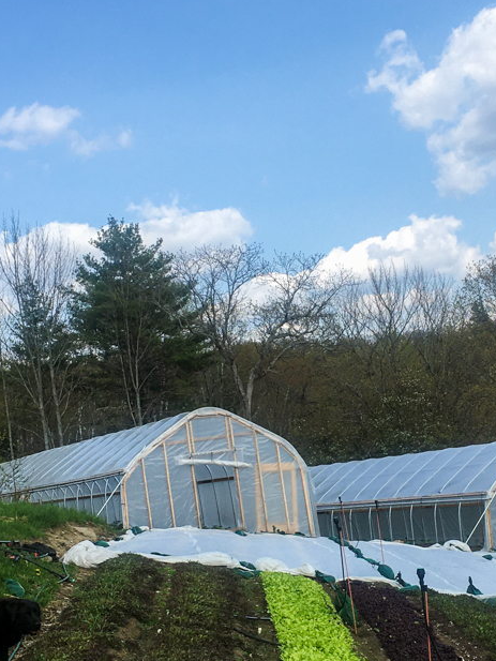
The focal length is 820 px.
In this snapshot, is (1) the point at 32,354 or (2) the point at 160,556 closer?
(2) the point at 160,556

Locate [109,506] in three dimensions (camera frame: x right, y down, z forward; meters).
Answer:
(-3.17, 4.10, 19.31)

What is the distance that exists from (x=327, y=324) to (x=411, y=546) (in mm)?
23866

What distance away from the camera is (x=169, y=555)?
13.0 meters

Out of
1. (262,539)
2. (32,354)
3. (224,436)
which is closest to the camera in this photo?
(262,539)

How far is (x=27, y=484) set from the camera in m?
24.5

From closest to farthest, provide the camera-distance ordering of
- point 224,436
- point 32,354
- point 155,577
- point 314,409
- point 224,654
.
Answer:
1. point 224,654
2. point 155,577
3. point 224,436
4. point 32,354
5. point 314,409

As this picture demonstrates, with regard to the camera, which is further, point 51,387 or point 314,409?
point 314,409

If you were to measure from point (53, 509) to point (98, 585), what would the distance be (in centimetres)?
603

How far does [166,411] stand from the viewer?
1623 inches

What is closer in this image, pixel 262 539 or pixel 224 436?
pixel 262 539

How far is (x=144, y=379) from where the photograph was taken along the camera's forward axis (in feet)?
131

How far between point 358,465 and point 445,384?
15557 mm

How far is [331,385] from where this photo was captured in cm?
4362

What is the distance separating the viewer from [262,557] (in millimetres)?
13083

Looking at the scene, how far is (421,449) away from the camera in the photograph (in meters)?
33.6

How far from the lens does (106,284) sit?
40780mm

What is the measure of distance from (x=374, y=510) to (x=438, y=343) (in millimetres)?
21092

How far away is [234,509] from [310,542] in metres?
5.82

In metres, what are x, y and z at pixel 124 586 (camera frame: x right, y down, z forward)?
(-1.36, 2.87, 9.22)

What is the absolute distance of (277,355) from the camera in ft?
129

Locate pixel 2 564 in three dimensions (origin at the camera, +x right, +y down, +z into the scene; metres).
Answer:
(-2.68, 2.59, 9.28)

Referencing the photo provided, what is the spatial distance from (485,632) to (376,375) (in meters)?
33.5
